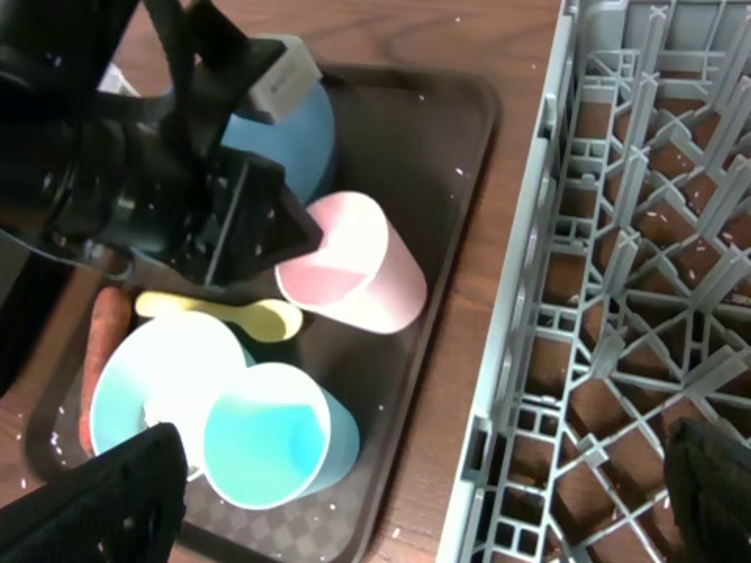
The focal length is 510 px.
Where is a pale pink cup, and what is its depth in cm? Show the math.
Location: (354, 282)
Edge pixels: (334, 318), (385, 220)
Size in the image = sqrt((385 - 334)^2 + (318 - 220)^2) = 110 px
Physical size ≈ 7.0 cm
Depth = focal length * physical size / size in the image = 510 * 7.0 / 110 = 32.5 cm
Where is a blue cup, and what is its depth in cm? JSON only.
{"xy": [282, 435], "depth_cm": 34.2}
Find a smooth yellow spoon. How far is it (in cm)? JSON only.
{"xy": [271, 319], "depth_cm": 38.5}
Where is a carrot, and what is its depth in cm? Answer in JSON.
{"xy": [111, 307], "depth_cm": 40.7}
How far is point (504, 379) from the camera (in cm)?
26.9
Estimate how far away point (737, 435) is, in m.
0.276
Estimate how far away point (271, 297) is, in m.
0.404
